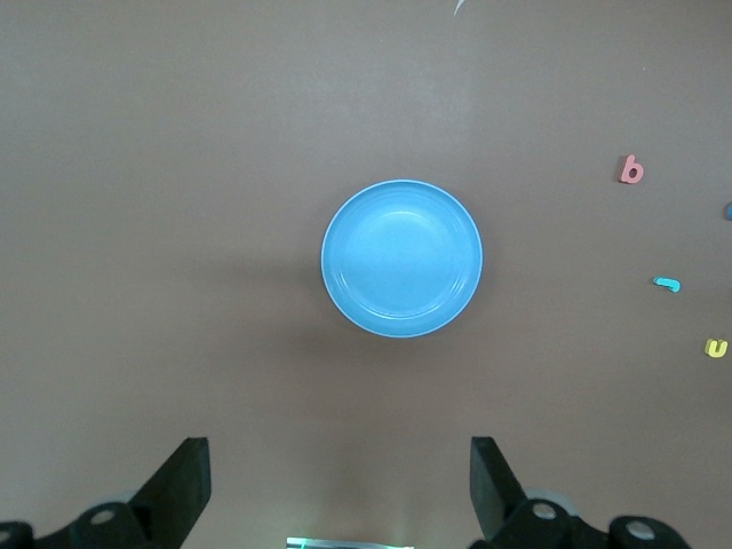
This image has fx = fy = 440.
Would a 5 inches slot accommodate the blue plate @ [402, 259] widthwise?
no

Depth to the blue plate @ [402, 259], please. In inches, please. No need to be exact.
22 inches

